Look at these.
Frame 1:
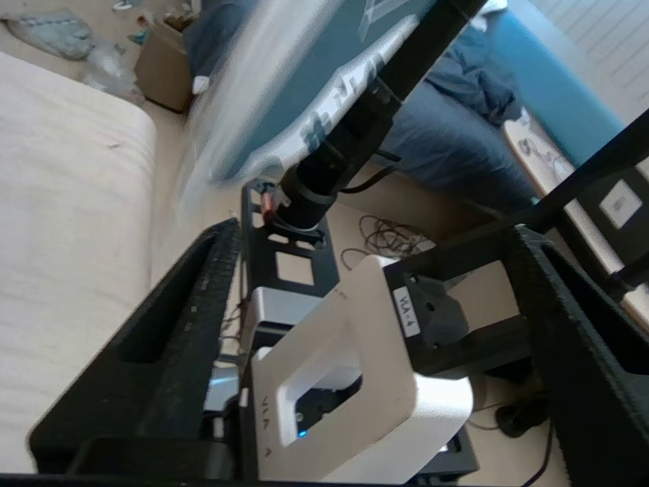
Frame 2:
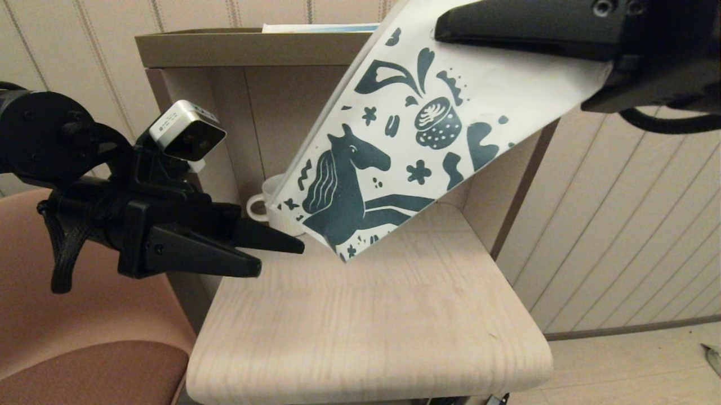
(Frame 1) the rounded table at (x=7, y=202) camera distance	0.288 m.
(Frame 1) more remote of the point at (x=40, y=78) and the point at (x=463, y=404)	The point at (x=40, y=78).
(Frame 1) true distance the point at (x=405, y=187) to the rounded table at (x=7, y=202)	1.749 m.
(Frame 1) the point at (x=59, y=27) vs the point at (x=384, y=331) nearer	The point at (x=384, y=331).
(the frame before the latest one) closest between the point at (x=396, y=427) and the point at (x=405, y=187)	The point at (x=396, y=427).
